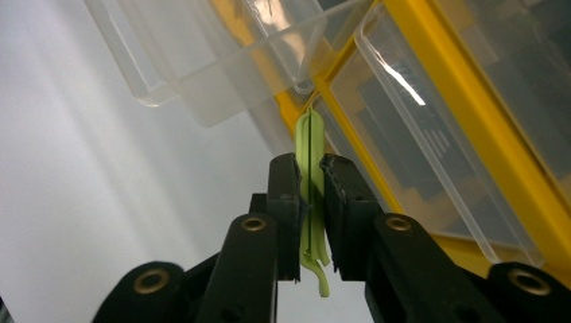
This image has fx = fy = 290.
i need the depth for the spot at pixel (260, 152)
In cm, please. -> 30.3 cm or so.
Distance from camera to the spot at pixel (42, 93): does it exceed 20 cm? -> Yes
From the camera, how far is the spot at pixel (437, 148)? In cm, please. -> 11.9 cm.
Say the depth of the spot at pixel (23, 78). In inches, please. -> Looks like 11.2 in.
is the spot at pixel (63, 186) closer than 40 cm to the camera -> Yes
